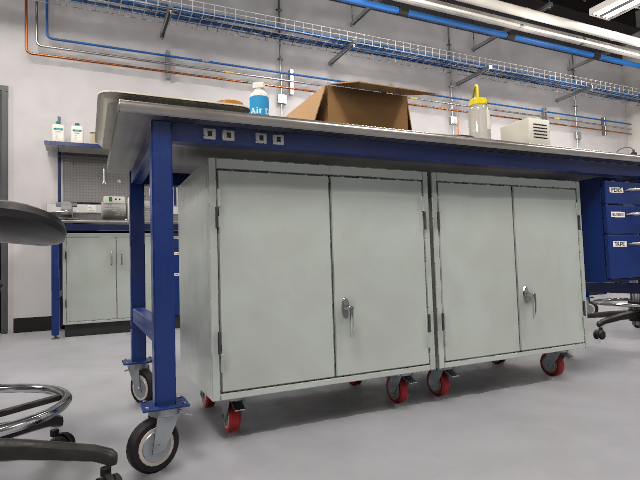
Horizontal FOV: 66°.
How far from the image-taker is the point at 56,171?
14.487ft

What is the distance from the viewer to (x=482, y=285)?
5.756ft

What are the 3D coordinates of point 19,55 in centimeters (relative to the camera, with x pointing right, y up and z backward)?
(-264.0, 162.1, -434.9)

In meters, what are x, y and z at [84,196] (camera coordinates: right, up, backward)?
(-2.131, 0.394, -4.479)

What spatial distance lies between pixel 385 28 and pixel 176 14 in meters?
2.65

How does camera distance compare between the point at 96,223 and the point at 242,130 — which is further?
the point at 96,223

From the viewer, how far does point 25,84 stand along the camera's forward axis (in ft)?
14.29

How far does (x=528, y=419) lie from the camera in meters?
1.49

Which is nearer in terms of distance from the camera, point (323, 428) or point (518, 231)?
point (323, 428)

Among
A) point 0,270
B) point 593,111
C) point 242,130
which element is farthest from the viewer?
point 593,111

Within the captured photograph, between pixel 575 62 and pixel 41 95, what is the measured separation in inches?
283.32

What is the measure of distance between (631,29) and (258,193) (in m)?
8.59

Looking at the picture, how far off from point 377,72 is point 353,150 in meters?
4.84

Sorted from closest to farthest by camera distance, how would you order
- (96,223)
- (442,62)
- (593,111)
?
1. (96,223)
2. (442,62)
3. (593,111)

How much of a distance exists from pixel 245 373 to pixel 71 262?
2.98 m

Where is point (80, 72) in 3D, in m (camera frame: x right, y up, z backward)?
(-2.202, 1.540, -4.550)

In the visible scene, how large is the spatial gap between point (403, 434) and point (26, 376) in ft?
6.26

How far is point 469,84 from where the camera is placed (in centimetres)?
656.1

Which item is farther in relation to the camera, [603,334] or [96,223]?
[96,223]

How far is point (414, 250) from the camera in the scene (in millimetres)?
1639

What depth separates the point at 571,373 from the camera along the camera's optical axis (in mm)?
2068

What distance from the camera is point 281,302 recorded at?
1.43 meters

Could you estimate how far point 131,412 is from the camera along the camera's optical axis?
5.577ft
